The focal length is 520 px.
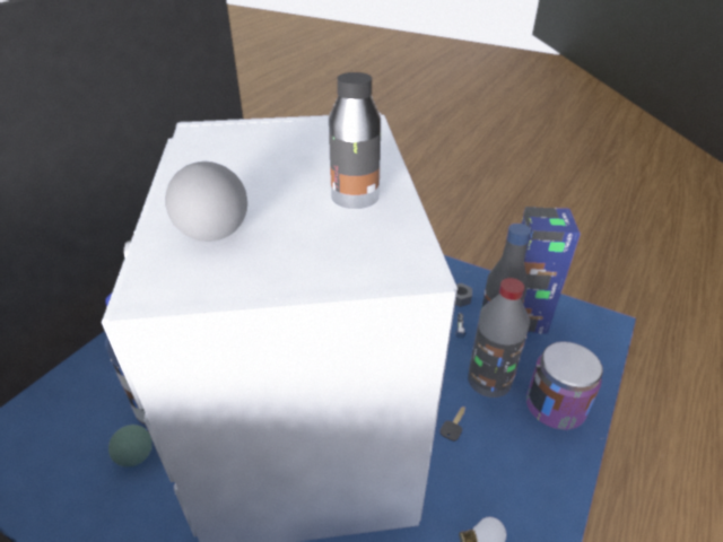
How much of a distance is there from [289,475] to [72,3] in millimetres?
728

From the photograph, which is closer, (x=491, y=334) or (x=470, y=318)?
(x=491, y=334)

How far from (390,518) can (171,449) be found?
281 millimetres

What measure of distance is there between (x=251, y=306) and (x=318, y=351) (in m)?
0.07

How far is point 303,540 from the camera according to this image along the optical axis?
61.8 cm

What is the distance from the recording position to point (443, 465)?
0.70 meters

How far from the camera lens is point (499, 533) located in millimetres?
597

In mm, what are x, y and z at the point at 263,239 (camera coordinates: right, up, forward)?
(-85, 27, 452)

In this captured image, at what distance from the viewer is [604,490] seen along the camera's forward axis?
1426mm

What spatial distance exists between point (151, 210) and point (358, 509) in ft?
1.29

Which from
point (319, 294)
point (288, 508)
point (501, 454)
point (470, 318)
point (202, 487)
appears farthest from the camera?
point (470, 318)

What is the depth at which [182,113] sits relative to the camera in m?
1.00

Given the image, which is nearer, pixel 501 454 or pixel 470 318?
pixel 501 454

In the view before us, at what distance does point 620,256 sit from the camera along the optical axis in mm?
2255

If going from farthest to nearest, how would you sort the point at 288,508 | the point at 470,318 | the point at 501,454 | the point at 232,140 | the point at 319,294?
the point at 470,318
the point at 501,454
the point at 232,140
the point at 288,508
the point at 319,294

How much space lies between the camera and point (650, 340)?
6.128ft

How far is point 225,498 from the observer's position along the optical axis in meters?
0.54

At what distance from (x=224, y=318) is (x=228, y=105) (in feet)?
2.73

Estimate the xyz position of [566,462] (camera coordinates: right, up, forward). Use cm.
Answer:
(27.6, -25.7, 70.0)

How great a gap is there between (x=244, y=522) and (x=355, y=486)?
13.2cm

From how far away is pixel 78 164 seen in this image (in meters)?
0.85

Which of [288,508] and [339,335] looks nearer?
[339,335]

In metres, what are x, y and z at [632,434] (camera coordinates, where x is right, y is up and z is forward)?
(0.813, -0.491, 1.565)
